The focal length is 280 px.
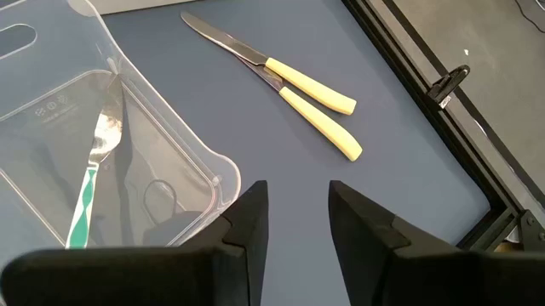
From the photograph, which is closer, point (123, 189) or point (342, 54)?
point (123, 189)

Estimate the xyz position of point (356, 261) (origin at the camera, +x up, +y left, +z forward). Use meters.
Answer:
(-0.032, -0.024, 0.080)

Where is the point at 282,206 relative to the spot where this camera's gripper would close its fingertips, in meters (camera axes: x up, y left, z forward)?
(-0.035, 0.001, 0.161)

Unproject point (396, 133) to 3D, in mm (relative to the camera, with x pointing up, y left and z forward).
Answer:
(21, -148, 328)

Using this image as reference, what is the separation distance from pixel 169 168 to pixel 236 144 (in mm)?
67

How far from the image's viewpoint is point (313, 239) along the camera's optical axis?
0.880 ft

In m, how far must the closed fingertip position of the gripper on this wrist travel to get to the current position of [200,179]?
0.17

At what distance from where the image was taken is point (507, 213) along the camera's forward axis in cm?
31.5

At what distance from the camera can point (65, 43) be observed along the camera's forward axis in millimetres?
224

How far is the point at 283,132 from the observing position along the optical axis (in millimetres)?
294

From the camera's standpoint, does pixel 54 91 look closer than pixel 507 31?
Yes

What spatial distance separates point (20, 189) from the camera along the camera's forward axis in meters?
0.22

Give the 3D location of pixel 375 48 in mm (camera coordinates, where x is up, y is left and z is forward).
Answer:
(135, -134, 358)

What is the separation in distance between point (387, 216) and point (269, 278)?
201 millimetres

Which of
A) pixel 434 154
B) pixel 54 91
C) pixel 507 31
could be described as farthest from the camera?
pixel 507 31

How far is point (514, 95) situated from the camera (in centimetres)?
165.4

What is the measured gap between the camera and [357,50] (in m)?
0.35

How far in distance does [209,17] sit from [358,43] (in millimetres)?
186

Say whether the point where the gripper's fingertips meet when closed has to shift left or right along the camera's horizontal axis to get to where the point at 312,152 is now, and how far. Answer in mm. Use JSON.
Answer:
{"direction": "right", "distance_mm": 32}

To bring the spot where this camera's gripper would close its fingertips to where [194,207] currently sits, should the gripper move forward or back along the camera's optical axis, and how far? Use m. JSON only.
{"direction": "forward", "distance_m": 0.141}

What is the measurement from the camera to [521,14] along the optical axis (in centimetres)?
189.6

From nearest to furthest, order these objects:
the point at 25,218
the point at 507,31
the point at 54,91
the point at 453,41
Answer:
the point at 25,218 → the point at 54,91 → the point at 453,41 → the point at 507,31

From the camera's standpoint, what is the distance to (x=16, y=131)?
0.23 meters

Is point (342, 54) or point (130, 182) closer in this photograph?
point (130, 182)

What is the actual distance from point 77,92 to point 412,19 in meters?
1.84

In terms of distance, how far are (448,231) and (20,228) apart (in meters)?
0.40
